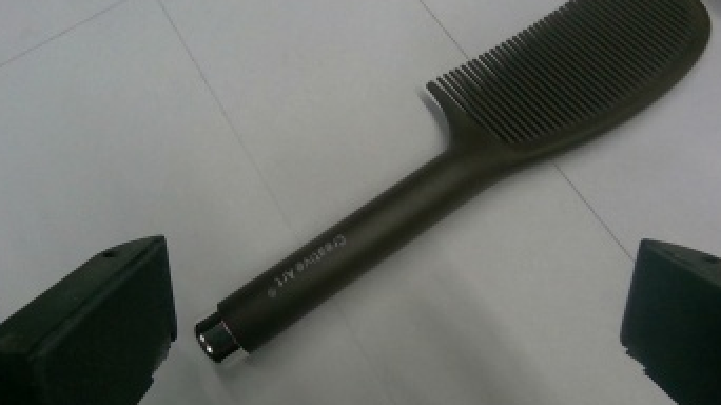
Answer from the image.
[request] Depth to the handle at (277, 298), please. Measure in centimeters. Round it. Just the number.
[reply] 14
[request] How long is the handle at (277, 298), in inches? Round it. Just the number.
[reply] 4
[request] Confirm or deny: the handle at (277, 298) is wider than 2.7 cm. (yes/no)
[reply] No
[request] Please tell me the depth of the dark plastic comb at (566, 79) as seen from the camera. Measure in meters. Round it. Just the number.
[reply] 0.17
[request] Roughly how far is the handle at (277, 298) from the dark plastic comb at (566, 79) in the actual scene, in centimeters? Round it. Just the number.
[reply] 13
